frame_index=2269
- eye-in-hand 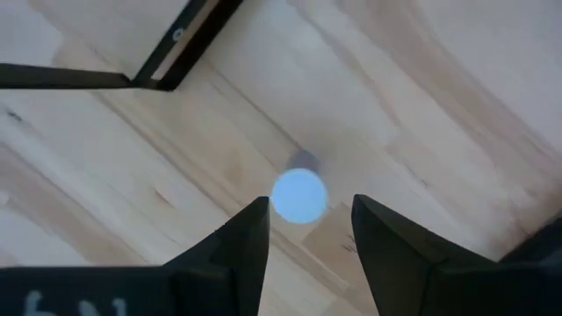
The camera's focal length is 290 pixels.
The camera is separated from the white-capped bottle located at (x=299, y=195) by 13.4 cm.
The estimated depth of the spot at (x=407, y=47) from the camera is 17.5 cm.
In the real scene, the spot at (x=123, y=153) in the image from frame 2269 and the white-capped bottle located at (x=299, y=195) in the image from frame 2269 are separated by 14.5 cm, point to point.
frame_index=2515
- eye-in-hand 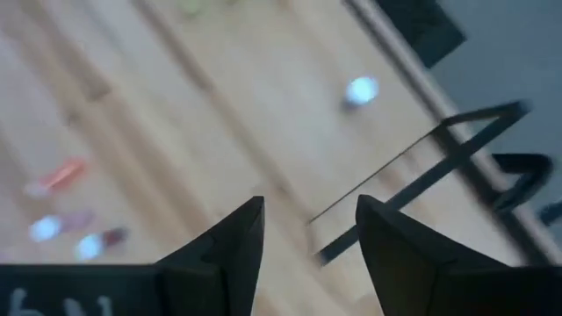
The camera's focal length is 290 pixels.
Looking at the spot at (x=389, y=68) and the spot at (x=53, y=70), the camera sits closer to the spot at (x=389, y=68).
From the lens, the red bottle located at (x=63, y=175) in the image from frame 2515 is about 40.2 cm away.
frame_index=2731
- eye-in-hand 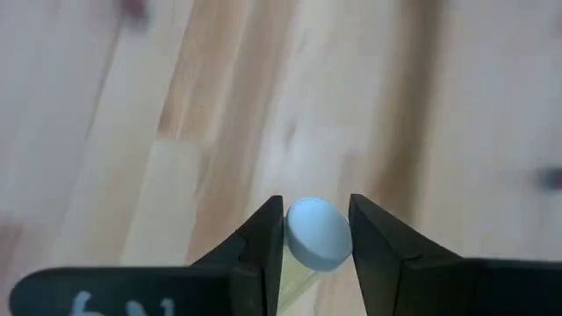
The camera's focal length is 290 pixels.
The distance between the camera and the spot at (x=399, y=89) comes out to 26.2 cm.
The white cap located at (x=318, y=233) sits 9.8 cm from the camera.
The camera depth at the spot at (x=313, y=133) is 24.0 cm.
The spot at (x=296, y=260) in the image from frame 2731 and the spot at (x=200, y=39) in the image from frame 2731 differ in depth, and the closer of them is the spot at (x=296, y=260) in the image from frame 2731.
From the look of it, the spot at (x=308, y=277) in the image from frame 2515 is 39.7 cm from the camera.
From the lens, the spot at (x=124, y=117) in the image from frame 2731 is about 20.7 cm away.
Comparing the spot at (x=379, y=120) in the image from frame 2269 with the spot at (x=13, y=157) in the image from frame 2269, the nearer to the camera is the spot at (x=379, y=120) in the image from frame 2269.
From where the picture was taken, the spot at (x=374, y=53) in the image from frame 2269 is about 17.7 cm away.
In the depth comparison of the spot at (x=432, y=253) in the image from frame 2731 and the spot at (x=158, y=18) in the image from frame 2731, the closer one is the spot at (x=432, y=253) in the image from frame 2731.
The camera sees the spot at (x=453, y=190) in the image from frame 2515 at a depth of 39.2 cm.
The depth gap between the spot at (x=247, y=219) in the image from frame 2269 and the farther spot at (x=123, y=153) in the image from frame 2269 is 12.4 cm.
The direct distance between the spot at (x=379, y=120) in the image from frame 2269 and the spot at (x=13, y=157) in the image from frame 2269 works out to 27.1 cm.
